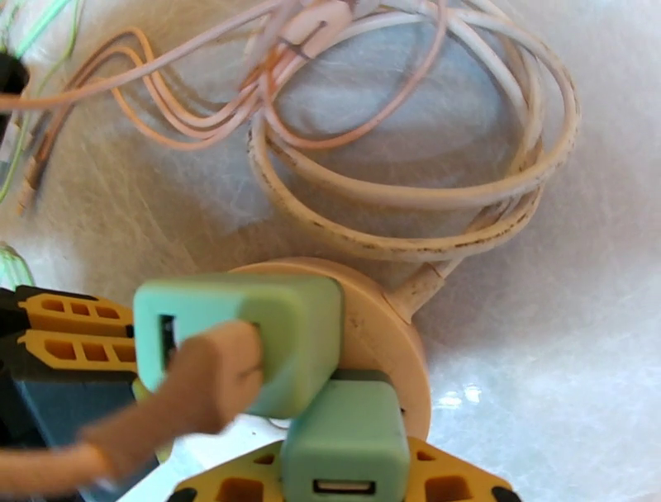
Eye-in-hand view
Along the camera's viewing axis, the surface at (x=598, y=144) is 12 centimetres out.
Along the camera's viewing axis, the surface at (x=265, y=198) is 13 centimetres out.
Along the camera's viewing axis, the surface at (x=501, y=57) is 12 centimetres out.
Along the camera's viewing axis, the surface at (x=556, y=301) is 13 centimetres out.
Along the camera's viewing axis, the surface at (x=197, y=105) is 13 centimetres out.
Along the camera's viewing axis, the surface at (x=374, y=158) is 13 centimetres out.
